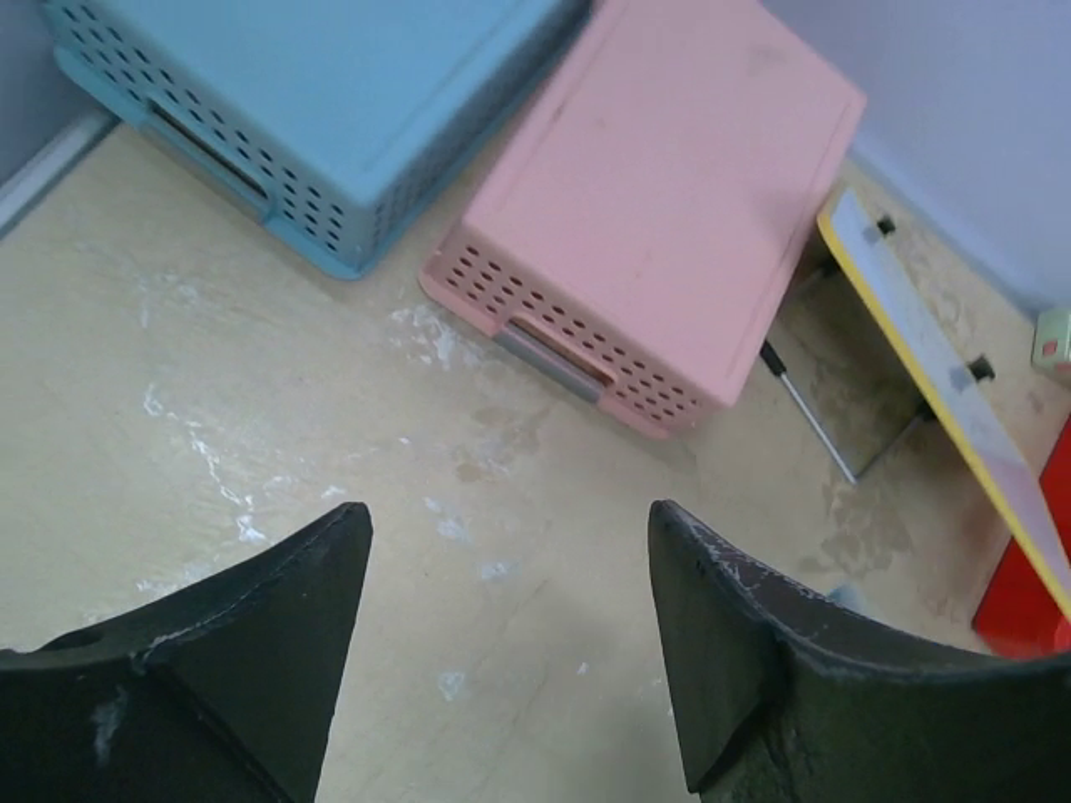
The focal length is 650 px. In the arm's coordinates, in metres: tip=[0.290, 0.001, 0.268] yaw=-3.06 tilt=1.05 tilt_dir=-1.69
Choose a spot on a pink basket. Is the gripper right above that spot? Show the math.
Pink basket: pixel (626, 246)
Spot straight below the gripper: (380, 522)
Error right in the image ≈ 0.120 m
Error up in the image ≈ 0.155 m
Image right, in the arm's axes = (cos(yaw), sin(yaw)) = (cos(-3.06), sin(-3.06)) = (-0.997, -0.082)
Image up, in the arm's axes = (-sin(yaw), cos(yaw)) = (0.082, -0.997)
Move = error right * image right + error up * image up = 0.120 * (-0.997, -0.082) + 0.155 * (0.082, -0.997) = (-0.107, -0.164) m
Target = tip + move = (0.290, 0.001) + (-0.107, -0.164) = (0.183, -0.163) m
Length of the move = sqrt((-0.107)^2 + (-0.164)^2) = 0.196 m
Lined up (within 0.02 m)? 0.196 >= 0.02, so no
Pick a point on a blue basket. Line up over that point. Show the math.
Blue basket: pixel (332, 112)
Spot straight below the gripper: (380, 522)
Error right in the image ≈ -0.044 m
Error up in the image ≈ 0.201 m
Image right, in the arm's axes = (cos(yaw), sin(yaw)) = (cos(-3.06), sin(-3.06)) = (-0.997, -0.082)
Image up, in the arm's axes = (-sin(yaw), cos(yaw)) = (0.082, -0.997)
Move = error right * image right + error up * image up = -0.044 * (-0.997, -0.082) + 0.201 * (0.082, -0.997) = (0.060, -0.197) m
Target = tip + move = (0.290, 0.001) + (0.060, -0.197) = (0.350, -0.196) m
Length of the move = sqrt(0.060^2 + (-0.197)^2) = 0.206 m
Lined up before the move (within 0.02 m)? 0.206 >= 0.02, so no
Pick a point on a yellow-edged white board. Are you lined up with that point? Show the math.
Yellow-edged white board: pixel (958, 405)
Spot straight below the gripper: (380, 522)
Error right in the image ≈ 0.332 m
Error up in the image ≈ 0.071 m
Image right, in the arm's axes = (cos(yaw), sin(yaw)) = (cos(-3.06), sin(-3.06)) = (-0.997, -0.082)
Image up, in the arm's axes = (-sin(yaw), cos(yaw)) = (0.082, -0.997)
Move = error right * image right + error up * image up = 0.332 * (-0.997, -0.082) + 0.071 * (0.082, -0.997) = (-0.325, -0.098) m
Target = tip + move = (0.290, 0.001) + (-0.325, -0.098) = (-0.035, -0.097) m
Length of the move = sqrt((-0.325)^2 + (-0.098)^2) = 0.339 m
Lined up (within 0.02 m)? 0.339 >= 0.02, so no
